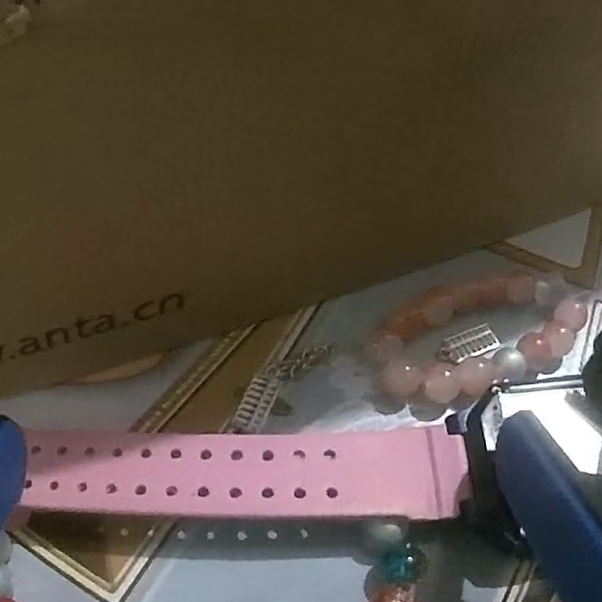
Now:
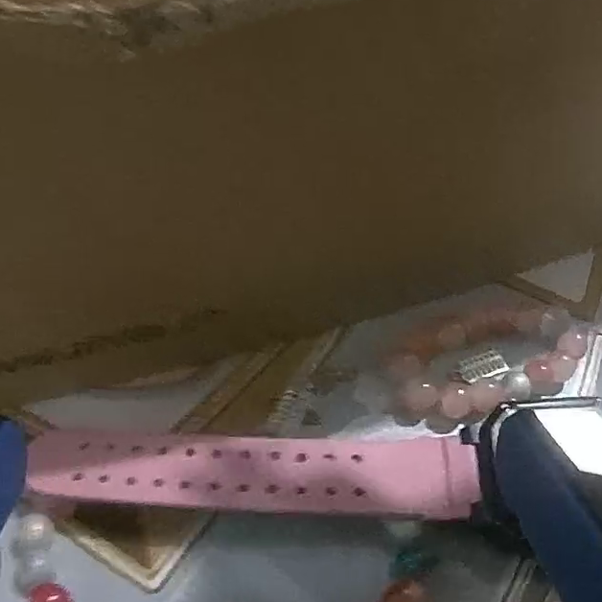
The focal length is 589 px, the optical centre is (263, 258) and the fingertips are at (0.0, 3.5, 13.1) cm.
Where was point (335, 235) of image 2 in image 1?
[294, 207]
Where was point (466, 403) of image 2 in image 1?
[454, 386]
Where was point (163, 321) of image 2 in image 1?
[117, 309]
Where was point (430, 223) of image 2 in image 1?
[403, 189]
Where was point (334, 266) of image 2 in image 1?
[296, 240]
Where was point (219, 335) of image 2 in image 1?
[182, 321]
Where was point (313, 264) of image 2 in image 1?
[273, 240]
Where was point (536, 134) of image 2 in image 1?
[516, 85]
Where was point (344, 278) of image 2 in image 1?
[311, 253]
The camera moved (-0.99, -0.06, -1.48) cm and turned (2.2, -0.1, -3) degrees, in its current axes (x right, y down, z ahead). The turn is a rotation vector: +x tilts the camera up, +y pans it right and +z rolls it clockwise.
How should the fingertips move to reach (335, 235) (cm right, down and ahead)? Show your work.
Same point in image 1: (294, 207)
Lens distortion: small
Without the rotation = (294, 207) rotated by (-2.2, 0.1, 3) degrees = (297, 231)
Parallax in x = 297 - 335 = -38 px
Pixels from centre = 297 - 263 = 34 px
Depth = (focal length * move right - pixels from centre * move ahead) / parallax = (589 * (-0.99) - 34 * (-1.48)) / (-38) = (-583.11 - (-50.32)) / (-38) = -532.79 / (-38) = 14.0 cm
Right of the camera = (x - centre x) * depth / focal length = (335 - 263) * 14.0 / 589 = 1.7 cm
Down from the camera = (y - centre y) * depth / focal length = (235 - 258) * 14.0 / 589 = -0.5 cm
From the fingertips = (right, down, depth) - fingertips = (1.7, -0.5, 14.0) - (0.0, 3.5, 13.1) = (1.7, -4.0, 0.9) cm
Would the fingertips close on that exact spot? no
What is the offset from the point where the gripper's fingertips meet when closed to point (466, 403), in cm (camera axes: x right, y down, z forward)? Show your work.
Same point in image 1: (454, 386)
Lens distortion: too large to triangulate
Estimated depth: about 15.4 cm
Right of the camera: about 5.7 cm
Down from the camera: about 4.1 cm
From the fingertips = (right, down, depth) - fingertips = (5.7, 4.1, 15.4) - (0.0, 3.5, 13.1) = (5.7, 0.6, 2.3) cm
Would the fingertips close on that exact spot? no
